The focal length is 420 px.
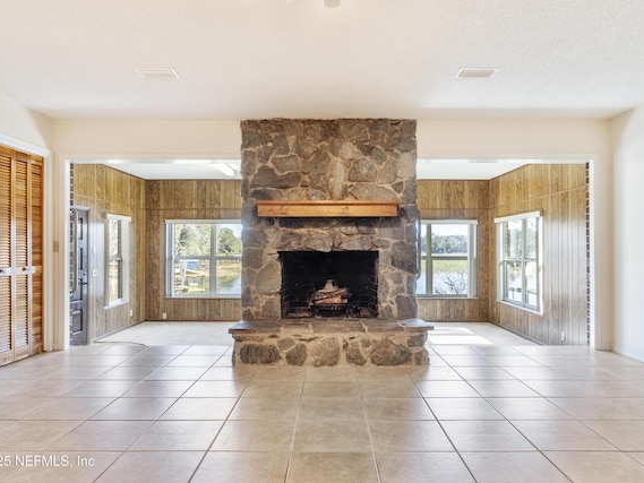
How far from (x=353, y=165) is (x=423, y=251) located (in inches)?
157

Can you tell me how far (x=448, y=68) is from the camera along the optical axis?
319 centimetres

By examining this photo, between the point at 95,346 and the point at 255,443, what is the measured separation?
327 cm

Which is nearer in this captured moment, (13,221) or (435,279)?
(13,221)

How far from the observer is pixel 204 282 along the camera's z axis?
7.93 meters

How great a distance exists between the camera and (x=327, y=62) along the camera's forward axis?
10.3 ft

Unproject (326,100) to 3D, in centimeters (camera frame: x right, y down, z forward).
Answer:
(4, -132, 388)

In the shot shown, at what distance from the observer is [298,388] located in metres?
3.26

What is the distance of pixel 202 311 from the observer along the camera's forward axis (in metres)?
7.77

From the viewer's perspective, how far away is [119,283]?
7.20m

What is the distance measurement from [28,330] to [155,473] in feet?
10.3

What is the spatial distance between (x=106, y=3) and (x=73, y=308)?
4607 mm

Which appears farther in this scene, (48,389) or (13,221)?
(13,221)

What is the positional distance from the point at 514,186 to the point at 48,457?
22.4ft

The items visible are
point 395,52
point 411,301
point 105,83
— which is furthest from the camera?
point 411,301

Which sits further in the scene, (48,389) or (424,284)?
(424,284)

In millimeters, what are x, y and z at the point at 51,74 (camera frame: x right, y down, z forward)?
(-2144, -1329, 3361)

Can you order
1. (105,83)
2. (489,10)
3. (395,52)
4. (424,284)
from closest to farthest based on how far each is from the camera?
(489,10) → (395,52) → (105,83) → (424,284)

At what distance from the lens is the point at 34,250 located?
4.37 meters

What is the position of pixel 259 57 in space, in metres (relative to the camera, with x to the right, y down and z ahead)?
(-0.45, -1.35, 3.05)

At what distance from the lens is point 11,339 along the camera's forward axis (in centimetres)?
406

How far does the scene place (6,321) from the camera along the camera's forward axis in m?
3.99

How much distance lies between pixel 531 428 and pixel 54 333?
4.65 m
